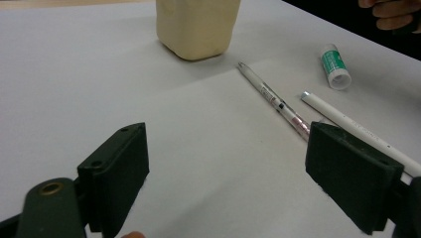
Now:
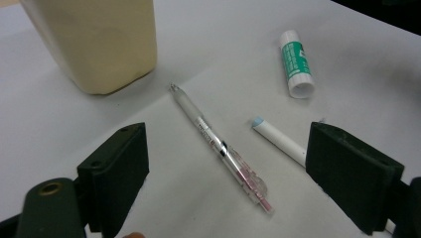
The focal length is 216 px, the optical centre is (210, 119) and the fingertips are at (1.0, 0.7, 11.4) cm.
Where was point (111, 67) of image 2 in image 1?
[205, 38]
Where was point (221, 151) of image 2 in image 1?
[280, 104]
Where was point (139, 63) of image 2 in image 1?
[220, 42]
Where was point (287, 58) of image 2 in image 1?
[327, 60]
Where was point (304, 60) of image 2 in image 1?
[341, 62]
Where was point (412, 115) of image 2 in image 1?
out of view
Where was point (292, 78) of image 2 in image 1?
[332, 72]
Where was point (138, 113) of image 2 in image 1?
[214, 76]
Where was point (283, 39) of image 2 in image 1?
[324, 49]
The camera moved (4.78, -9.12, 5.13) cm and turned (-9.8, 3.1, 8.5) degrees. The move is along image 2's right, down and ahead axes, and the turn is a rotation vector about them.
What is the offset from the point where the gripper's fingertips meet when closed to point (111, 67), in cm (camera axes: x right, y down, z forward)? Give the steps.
Same point in image 1: (205, 38)
Lens distortion: small
Without the rotation = (205, 38) rotated by (9.8, -3.1, -8.5) degrees = (176, -5)
Disparity in y = -5 − 67 = -72 px
Pixels from centre = -5 − 119 = -124 px
Depth = (focal length × move down − pixels from centre × move ahead) / disparity = (216 × (-9.12) − (-124) × 5.13) / (-72) = (-1969.92 − (-636.12)) / (-72) = -1333.8 / (-72) = 18.5 cm
Right of the camera = (x − centre x) × depth / focal length = (111 − 210) × 18.5 / 216 = -8.5 cm
Down from the camera = (y − centre y) × depth / focal length = (67 − 119) × 18.5 / 216 = -4.5 cm
From the fingertips = (right, down, depth) − fingertips = (-8.5, -4.5, 18.5) − (1.0, 0.7, 11.4) = (-9.5, -5.2, 7.1) cm
Between the fingers? no
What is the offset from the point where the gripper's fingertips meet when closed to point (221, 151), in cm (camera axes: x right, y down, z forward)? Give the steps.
Same point in image 1: (280, 104)
Lens distortion: small
Without the rotation = (280, 104) rotated by (9.8, -3.1, -8.5) degrees = (263, 57)
Disparity in y = 57 − 151 = -94 px
Pixels from centre = 57 − 119 = -62 px
Depth = (focal length × move down − pixels from centre × move ahead) / disparity = (216 × (-9.12) − (-62) × 5.13) / (-94) = (-1969.92 − (-318.06)) / (-94) = -1651.86 / (-94) = 17.6 cm
Right of the camera = (x − centre x) × depth / focal length = (221 − 210) × 17.6 / 216 = 0.9 cm
Down from the camera = (y − centre y) × depth / focal length = (151 − 119) × 17.6 / 216 = 2.6 cm
From the fingertips = (right, down, depth) − fingertips = (0.9, 2.6, 17.6) − (1.0, 0.7, 11.4) = (-0.1, 1.9, 6.2) cm
Between the fingers? no
